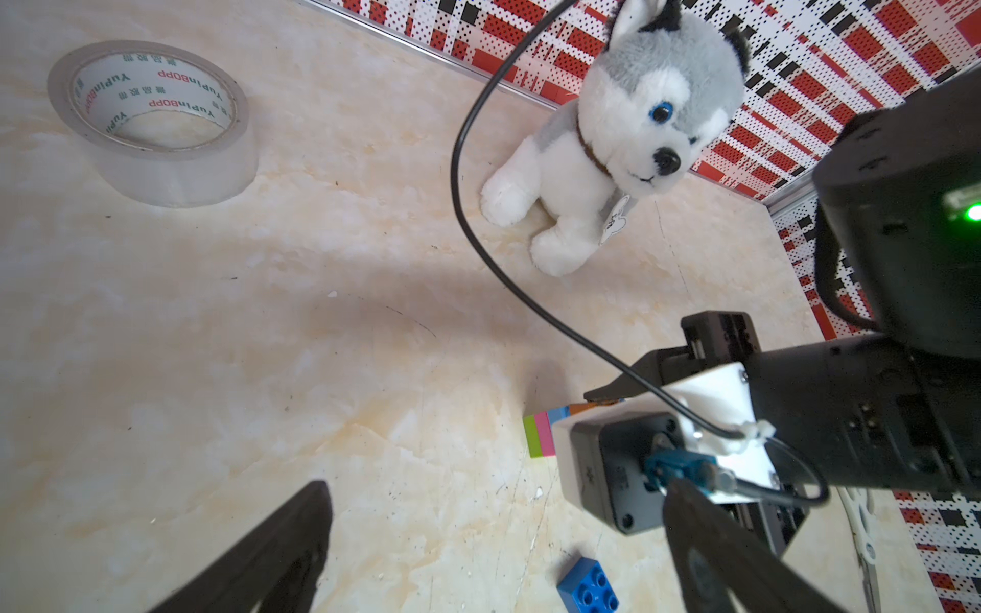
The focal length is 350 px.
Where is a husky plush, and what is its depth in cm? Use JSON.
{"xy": [614, 147], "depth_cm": 26.4}
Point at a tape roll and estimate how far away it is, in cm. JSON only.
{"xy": [114, 81], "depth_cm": 23.0}
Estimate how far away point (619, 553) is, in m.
0.291
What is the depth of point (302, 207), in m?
0.285
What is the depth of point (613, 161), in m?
0.268
